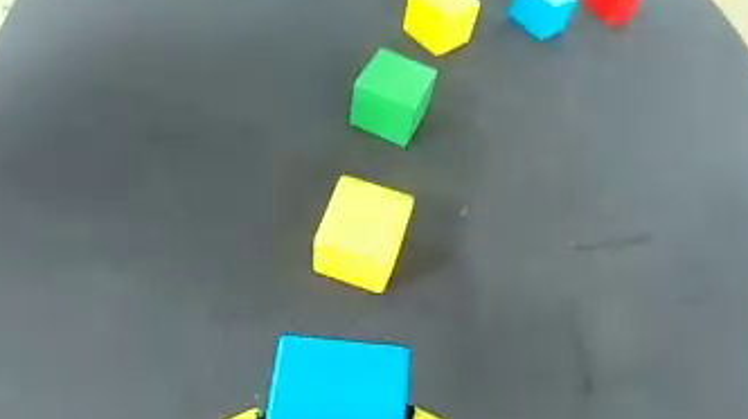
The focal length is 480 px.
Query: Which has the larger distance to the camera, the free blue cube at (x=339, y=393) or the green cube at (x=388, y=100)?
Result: green cube
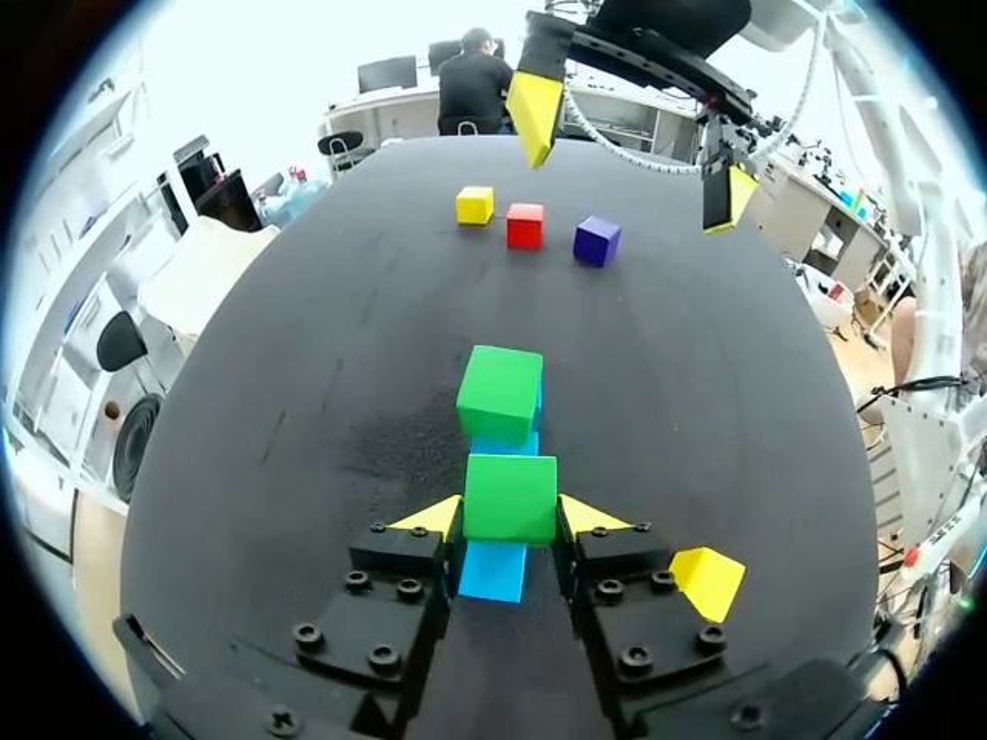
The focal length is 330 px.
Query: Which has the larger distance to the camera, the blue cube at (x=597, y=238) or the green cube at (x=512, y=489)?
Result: blue cube
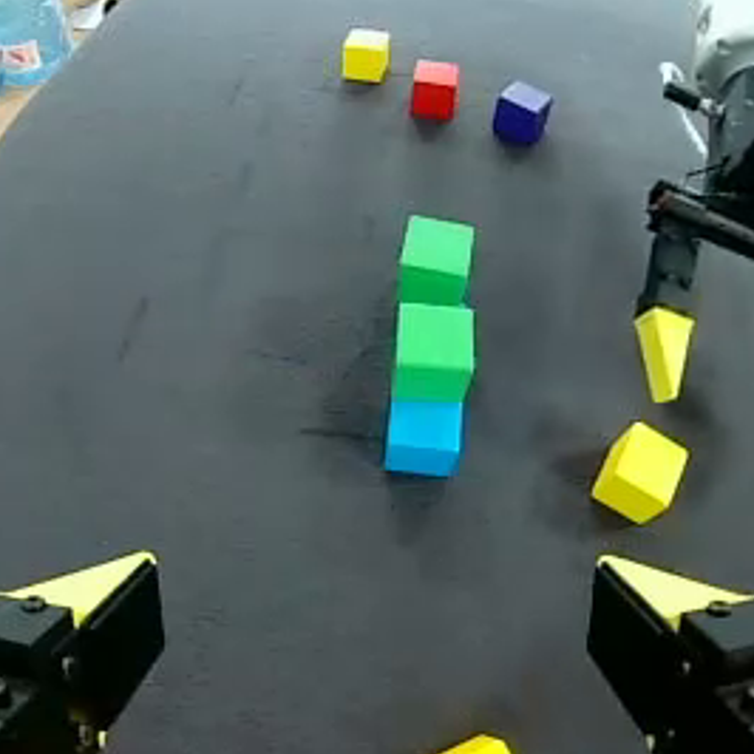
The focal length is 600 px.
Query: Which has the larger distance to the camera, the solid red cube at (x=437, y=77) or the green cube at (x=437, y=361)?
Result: solid red cube
